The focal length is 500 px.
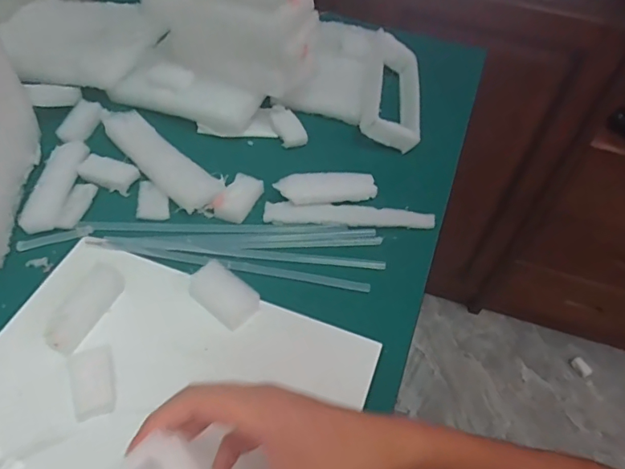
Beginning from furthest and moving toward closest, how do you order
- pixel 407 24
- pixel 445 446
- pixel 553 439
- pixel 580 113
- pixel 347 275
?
pixel 553 439, pixel 580 113, pixel 407 24, pixel 347 275, pixel 445 446

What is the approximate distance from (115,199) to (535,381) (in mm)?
1126

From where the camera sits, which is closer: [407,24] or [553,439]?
[407,24]

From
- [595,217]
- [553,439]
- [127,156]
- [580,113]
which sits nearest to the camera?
[127,156]

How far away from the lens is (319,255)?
492mm

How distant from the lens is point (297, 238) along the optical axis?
1.641 ft

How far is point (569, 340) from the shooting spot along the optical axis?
1284 mm

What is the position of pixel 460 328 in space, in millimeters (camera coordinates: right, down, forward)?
(396, 250, 1330)

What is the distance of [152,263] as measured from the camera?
46.4 cm

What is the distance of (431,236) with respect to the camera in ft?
1.691

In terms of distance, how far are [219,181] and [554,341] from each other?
3.658 ft

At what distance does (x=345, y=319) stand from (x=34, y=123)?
0.407m

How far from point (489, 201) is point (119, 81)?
0.811 meters

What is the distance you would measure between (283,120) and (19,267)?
31.8cm

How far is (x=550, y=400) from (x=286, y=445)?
114.8cm

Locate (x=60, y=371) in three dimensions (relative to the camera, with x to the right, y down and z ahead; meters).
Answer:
(-0.195, 0.106, 0.386)

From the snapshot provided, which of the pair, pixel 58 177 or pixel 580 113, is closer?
pixel 58 177

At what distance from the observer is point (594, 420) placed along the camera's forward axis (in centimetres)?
116.3

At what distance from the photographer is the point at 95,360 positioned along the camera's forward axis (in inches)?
15.59

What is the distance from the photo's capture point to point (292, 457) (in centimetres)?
27.1

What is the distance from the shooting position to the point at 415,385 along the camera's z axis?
1.251 metres

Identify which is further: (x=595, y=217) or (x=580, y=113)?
(x=595, y=217)

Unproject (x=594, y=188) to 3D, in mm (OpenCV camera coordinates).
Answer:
(542, -89, 958)
